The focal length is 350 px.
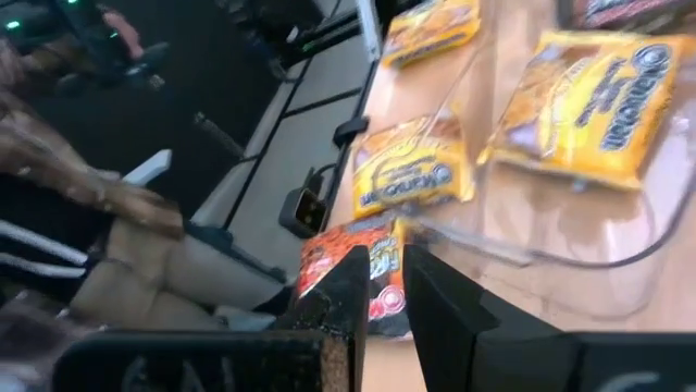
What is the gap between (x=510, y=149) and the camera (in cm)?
31.3

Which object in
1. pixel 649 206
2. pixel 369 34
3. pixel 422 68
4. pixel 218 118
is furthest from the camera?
pixel 218 118

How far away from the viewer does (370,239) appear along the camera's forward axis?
1.094 ft

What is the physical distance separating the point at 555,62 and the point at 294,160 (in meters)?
1.891

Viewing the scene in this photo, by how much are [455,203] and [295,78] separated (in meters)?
2.767

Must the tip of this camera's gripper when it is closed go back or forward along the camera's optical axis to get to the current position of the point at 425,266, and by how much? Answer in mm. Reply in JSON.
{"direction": "back", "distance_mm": 21}

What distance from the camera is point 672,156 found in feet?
0.823

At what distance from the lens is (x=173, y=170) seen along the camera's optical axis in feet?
6.880

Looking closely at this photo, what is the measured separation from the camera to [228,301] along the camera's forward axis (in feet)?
2.833

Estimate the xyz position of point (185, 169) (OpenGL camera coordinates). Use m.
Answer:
(-1.010, 0.174, -2.153)

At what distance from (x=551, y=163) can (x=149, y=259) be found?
71.3 cm

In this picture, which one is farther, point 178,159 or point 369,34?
point 178,159

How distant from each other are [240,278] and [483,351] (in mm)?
890

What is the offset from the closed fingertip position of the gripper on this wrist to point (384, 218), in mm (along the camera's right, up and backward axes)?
(23, -1, -232)

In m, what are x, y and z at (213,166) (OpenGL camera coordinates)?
(-0.889, 0.206, -2.291)

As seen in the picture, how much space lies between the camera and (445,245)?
31.4 cm

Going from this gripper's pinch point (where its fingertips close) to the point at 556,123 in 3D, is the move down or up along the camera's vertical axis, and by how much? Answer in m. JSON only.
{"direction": "up", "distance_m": 0.076}

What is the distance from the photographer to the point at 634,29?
32.1cm

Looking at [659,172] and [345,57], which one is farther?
[345,57]

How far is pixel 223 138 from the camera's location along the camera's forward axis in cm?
235.5

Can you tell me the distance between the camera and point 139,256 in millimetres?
681

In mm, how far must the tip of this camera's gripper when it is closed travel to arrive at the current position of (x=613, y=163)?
216

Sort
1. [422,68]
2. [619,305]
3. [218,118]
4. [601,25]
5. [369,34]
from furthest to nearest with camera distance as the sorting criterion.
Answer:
[218,118] > [369,34] > [422,68] > [601,25] > [619,305]

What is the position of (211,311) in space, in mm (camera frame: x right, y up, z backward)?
(-335, -276, -847)

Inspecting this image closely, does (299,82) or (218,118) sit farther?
(299,82)

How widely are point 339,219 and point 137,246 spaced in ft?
1.637

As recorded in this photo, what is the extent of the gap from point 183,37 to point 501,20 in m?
2.245
